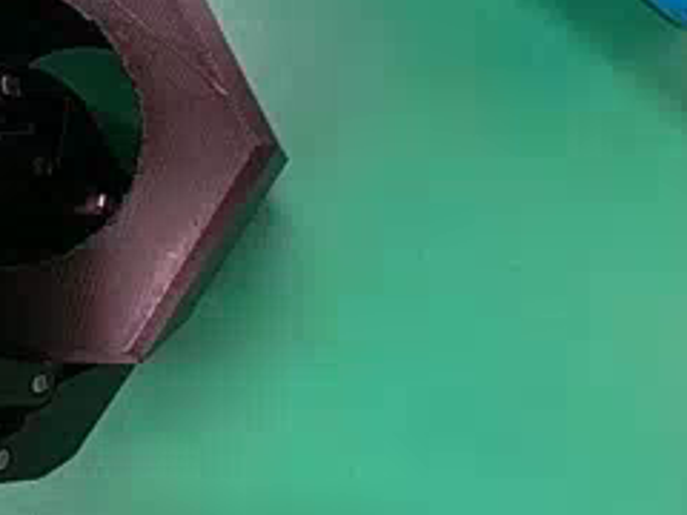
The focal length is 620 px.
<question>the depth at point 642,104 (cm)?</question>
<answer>23.3</answer>
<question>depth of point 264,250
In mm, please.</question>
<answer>187</answer>
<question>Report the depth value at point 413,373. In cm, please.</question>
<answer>20.0</answer>
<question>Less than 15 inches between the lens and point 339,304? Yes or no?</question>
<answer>yes</answer>
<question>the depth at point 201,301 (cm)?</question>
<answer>18.1</answer>
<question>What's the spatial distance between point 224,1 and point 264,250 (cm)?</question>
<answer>7.4</answer>
